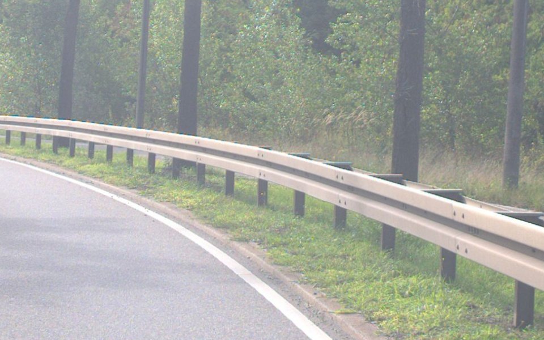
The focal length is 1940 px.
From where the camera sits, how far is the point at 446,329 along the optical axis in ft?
36.7

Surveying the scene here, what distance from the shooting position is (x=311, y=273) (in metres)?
14.4

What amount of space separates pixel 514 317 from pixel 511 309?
15.5 inches

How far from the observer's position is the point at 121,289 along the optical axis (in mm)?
14205

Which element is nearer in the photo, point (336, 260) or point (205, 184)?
point (336, 260)

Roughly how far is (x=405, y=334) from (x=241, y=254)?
18.4 feet

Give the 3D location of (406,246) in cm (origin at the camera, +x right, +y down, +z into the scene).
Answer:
(104, 59, 1517)

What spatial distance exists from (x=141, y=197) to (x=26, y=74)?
49973 mm

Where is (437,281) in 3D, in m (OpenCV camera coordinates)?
(1.12, 0.75, 13.32)

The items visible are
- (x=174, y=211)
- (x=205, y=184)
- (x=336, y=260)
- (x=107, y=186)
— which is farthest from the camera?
(x=107, y=186)

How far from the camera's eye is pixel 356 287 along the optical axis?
1306cm

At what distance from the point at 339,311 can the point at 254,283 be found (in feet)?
7.02

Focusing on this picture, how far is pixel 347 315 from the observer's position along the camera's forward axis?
12.1 meters

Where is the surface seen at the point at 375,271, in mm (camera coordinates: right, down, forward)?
(737, 718, 13864)

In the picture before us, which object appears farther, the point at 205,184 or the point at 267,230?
the point at 205,184

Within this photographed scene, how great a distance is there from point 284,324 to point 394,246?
3.79m

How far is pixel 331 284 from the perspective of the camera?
13.4 m

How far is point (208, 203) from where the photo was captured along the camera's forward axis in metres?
21.5

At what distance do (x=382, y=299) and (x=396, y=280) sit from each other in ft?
3.36

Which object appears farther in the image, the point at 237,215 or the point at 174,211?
the point at 174,211

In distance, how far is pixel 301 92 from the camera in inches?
1963

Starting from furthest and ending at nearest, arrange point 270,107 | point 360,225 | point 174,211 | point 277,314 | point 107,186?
1. point 270,107
2. point 107,186
3. point 174,211
4. point 360,225
5. point 277,314

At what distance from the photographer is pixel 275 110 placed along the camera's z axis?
50.2 metres
